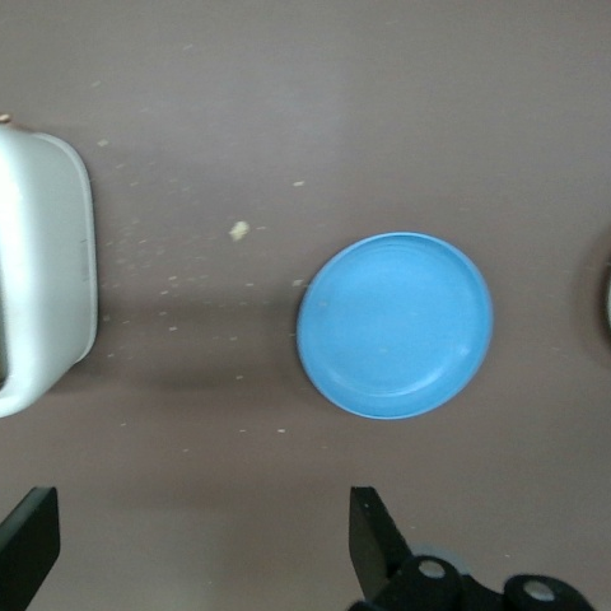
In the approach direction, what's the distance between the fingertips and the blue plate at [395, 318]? 14.3in.
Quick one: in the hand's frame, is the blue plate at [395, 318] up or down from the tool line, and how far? 0.9in up.
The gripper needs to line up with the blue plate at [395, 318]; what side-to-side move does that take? 7.0in right.
